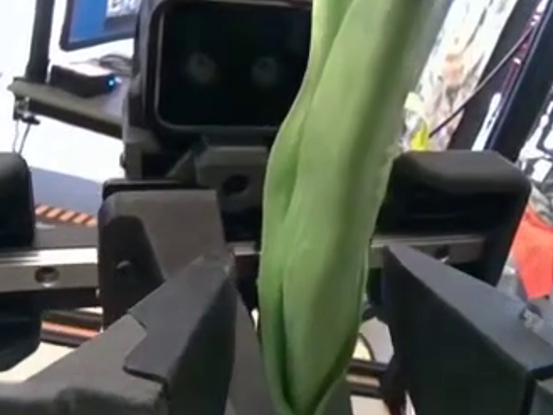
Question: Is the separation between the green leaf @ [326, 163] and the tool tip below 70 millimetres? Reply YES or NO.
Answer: YES

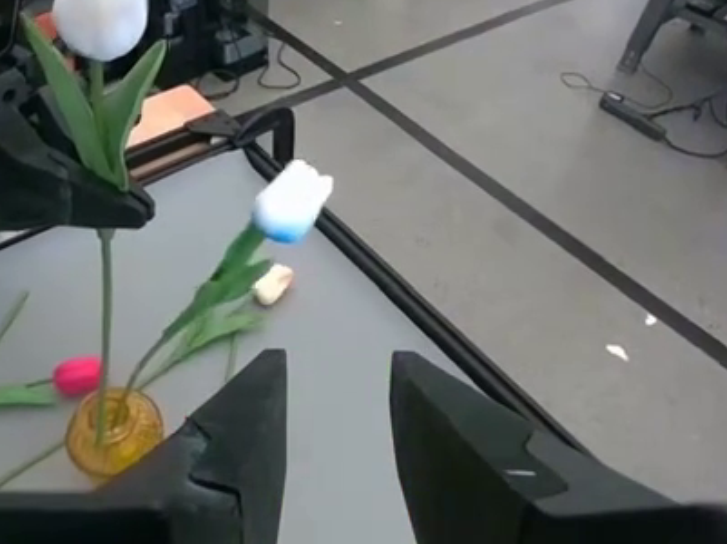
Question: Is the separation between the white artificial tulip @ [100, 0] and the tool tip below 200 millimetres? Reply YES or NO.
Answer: YES

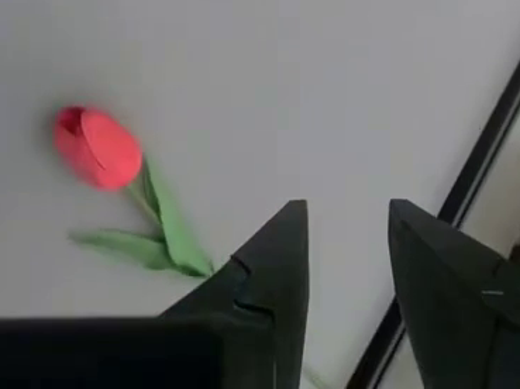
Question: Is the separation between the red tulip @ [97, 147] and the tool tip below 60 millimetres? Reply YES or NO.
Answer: NO

